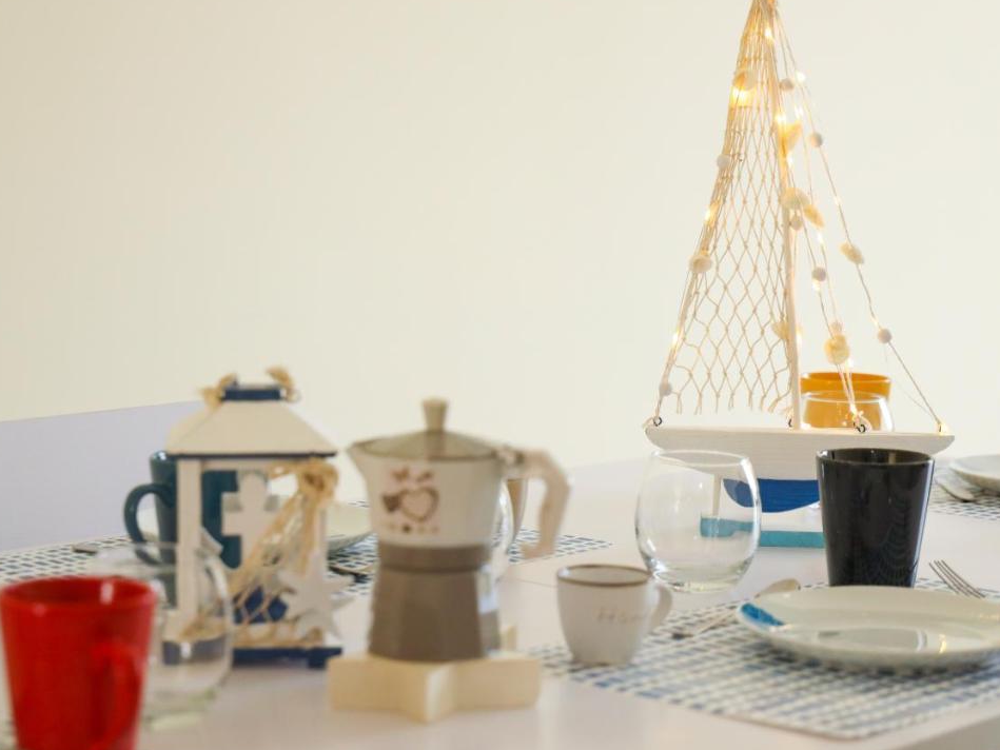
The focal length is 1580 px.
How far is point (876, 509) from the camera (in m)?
1.259
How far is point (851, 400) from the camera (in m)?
1.667
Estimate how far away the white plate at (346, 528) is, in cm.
147.0
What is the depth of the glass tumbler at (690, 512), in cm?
125.5
